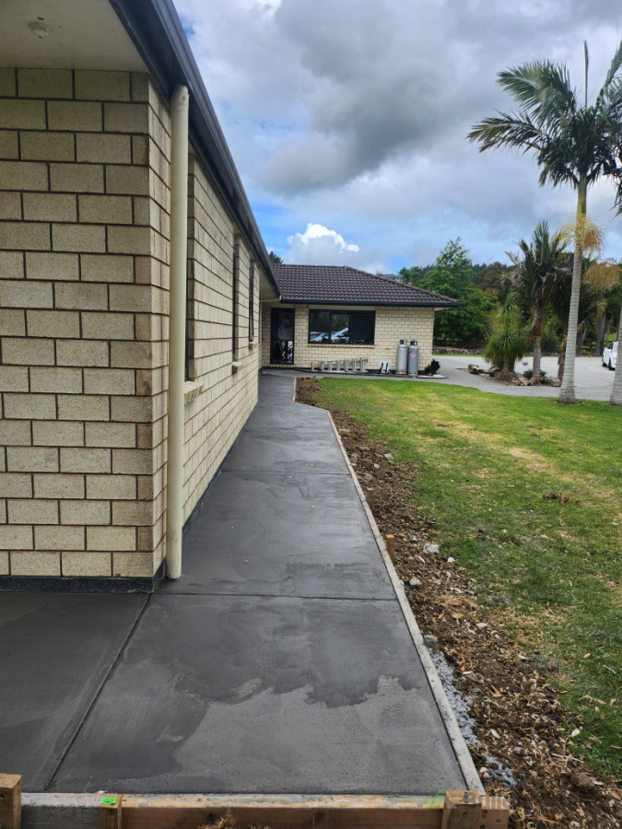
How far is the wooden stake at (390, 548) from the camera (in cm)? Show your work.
Endpoints: (392, 534), (392, 562)
Physical span ~ 20.9 cm
Span in the image = 562 - 534 = 28 px
Focal length ~ 550 px
Distance from the camera = focal length * physical span / span in the image = 550 * 20.9 / 28 = 410.5 cm
